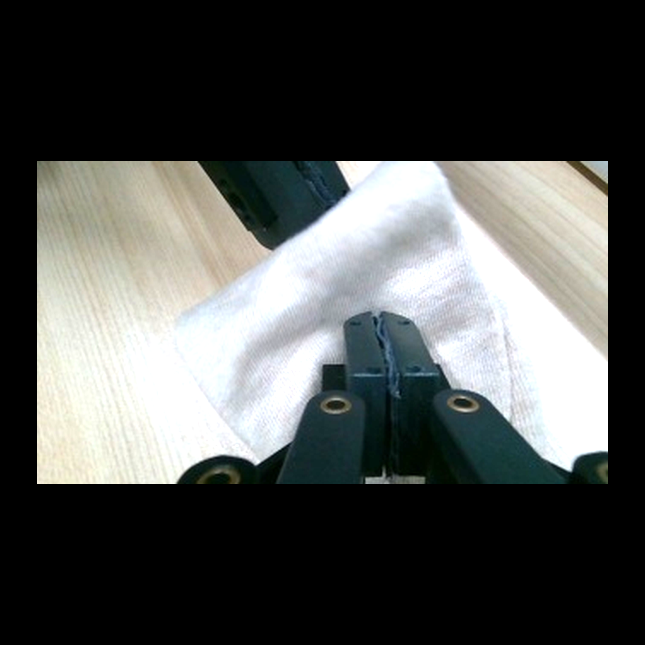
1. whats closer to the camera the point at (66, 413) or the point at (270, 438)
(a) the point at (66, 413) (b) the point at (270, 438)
b
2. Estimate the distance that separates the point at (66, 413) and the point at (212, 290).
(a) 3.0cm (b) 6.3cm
b
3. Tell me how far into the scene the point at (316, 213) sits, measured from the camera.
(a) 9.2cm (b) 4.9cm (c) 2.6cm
a
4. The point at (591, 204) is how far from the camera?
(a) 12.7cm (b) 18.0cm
a
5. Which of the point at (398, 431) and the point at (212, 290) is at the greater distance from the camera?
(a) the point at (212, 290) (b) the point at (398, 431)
a
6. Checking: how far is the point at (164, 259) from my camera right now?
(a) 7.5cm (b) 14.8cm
b
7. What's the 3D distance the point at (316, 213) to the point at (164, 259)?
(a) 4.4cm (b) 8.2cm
b
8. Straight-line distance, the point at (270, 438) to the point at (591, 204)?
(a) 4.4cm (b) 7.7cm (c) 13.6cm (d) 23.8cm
c
